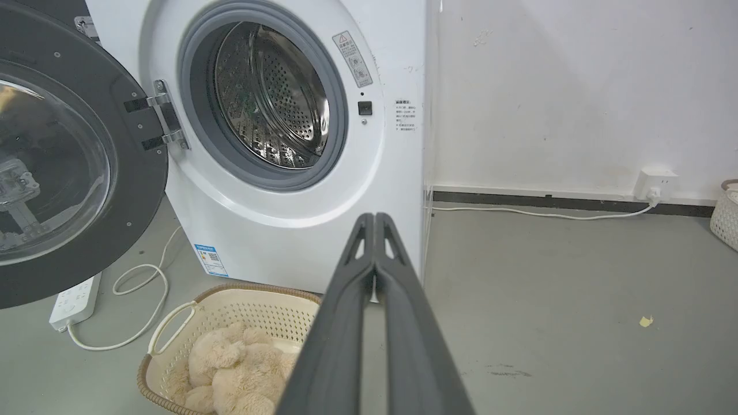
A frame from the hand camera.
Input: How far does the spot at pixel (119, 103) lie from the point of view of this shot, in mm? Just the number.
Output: 484
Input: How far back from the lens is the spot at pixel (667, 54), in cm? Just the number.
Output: 69.6
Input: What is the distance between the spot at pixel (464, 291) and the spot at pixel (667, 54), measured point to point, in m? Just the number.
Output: 0.823
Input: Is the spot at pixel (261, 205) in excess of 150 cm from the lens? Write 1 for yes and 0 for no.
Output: 0
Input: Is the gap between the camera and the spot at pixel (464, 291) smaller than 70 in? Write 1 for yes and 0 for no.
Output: 1
